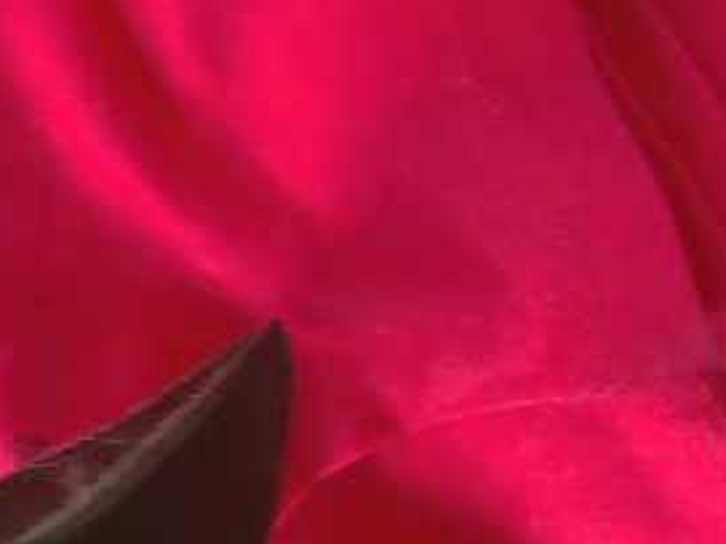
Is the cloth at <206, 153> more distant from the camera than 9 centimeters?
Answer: yes
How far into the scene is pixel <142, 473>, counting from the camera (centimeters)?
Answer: 9.7 centimeters
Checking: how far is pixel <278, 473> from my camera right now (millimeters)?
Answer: 144 millimeters
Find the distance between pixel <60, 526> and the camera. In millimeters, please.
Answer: 86 millimeters
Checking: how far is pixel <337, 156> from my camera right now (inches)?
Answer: 5.4 inches
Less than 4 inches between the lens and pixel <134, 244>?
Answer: no
